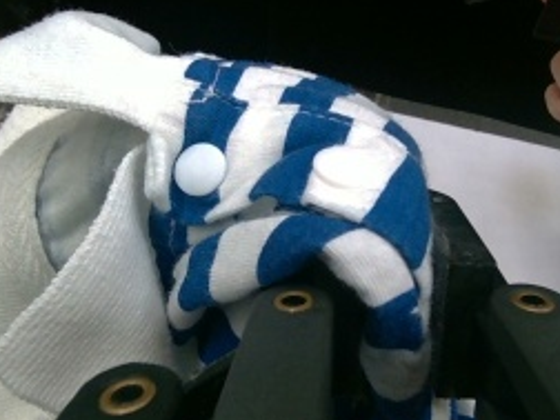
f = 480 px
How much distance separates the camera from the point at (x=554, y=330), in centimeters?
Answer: It's 6cm away.
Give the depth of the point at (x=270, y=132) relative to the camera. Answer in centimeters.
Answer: Somewhere near 8cm.
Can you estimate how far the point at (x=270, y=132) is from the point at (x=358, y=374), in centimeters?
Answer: Best guess: 4cm.
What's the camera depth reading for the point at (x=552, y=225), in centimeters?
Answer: 43cm.
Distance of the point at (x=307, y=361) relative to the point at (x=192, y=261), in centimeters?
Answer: They're about 4cm apart.
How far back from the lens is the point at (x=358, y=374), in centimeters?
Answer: Roughly 8cm.
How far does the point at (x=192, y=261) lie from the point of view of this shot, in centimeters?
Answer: Roughly 9cm.
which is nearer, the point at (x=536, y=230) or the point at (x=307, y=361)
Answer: The point at (x=307, y=361) is closer.
